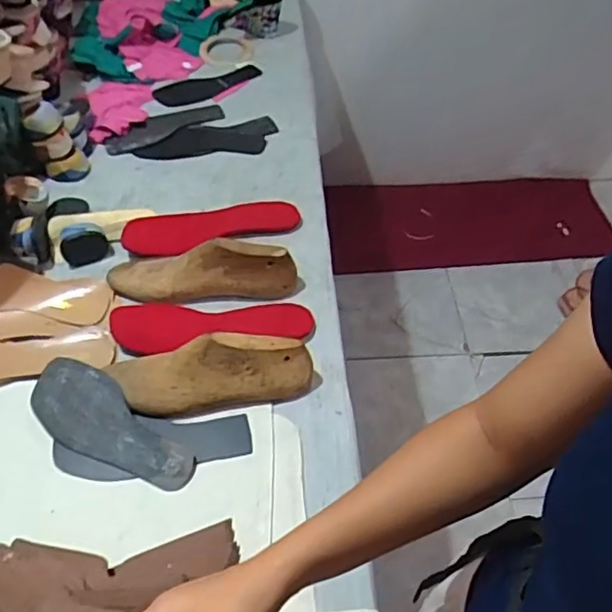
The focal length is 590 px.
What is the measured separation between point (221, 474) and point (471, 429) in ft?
0.945

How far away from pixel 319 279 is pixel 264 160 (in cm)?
29.0

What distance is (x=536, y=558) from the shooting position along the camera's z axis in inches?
17.29

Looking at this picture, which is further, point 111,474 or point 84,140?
point 84,140

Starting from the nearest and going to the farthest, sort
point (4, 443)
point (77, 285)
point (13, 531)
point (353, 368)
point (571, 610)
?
1. point (571, 610)
2. point (13, 531)
3. point (4, 443)
4. point (77, 285)
5. point (353, 368)

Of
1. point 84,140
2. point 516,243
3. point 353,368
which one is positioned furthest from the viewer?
point 516,243

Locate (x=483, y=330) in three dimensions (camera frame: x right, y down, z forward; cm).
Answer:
(52.0, 7.2, 174.1)

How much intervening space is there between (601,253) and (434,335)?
2.246 feet

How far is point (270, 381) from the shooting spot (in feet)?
2.138

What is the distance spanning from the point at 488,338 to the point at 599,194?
0.900 meters

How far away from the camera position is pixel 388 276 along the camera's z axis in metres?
1.886

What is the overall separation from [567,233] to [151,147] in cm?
151.6

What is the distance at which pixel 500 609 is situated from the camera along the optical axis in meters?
0.425

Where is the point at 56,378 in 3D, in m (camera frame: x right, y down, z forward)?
(-0.275, 0.080, 0.654)

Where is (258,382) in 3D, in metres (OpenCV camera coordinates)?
(-0.053, 0.084, 0.651)

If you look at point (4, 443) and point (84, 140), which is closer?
point (4, 443)

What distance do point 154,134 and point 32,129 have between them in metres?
0.204

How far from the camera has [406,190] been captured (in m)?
2.136

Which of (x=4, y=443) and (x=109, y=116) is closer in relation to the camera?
(x=4, y=443)

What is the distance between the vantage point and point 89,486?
61.1 centimetres

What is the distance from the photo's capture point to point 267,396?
0.658 m

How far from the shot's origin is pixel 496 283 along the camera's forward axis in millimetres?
1875

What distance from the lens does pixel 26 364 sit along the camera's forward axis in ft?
2.302
